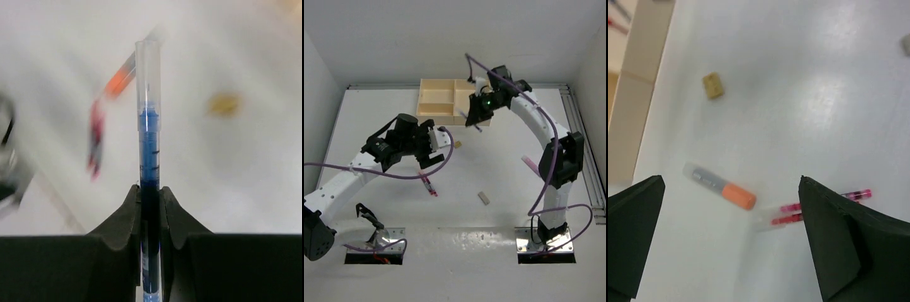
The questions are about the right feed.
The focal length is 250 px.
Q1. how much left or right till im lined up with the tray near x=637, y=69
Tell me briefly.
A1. Roughly 139 millimeters to the left for the tray near x=637, y=69.

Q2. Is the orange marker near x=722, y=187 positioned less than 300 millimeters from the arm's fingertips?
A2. yep

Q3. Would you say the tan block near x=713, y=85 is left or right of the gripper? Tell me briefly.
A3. That's left.

